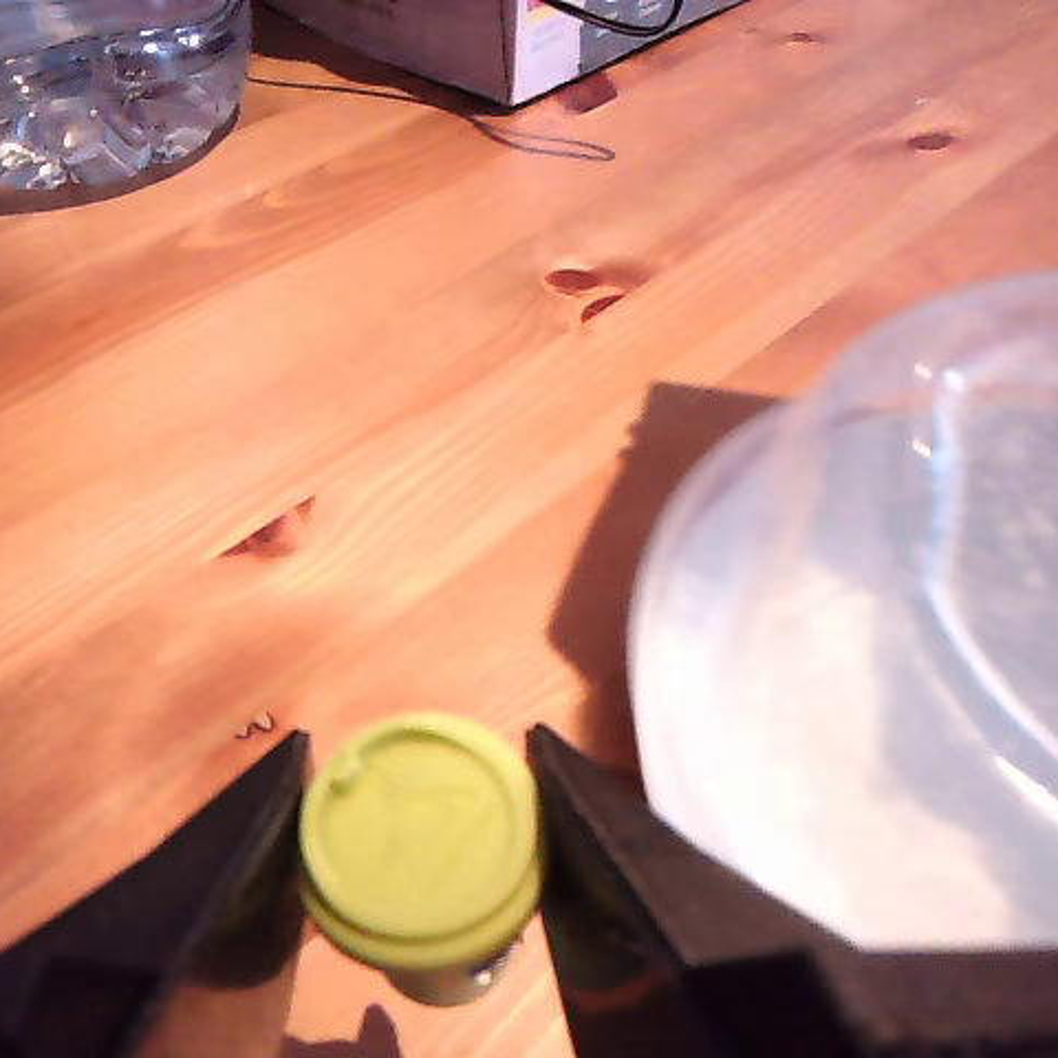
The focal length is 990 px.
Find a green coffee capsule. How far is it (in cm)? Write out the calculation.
Pixel: (424, 847)
Opposite edges: (352, 957), (499, 737)
Span in pixels = sqrt((499 - 352)^2 + (957 - 737)^2) = 265 px
True span: about 2.9 cm
Distance = focal length * true span / span in pixels = 990 * 2.9 / 265 = 10.8 cm
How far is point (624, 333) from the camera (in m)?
0.313
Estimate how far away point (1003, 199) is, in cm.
35.4
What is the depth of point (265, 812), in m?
0.106
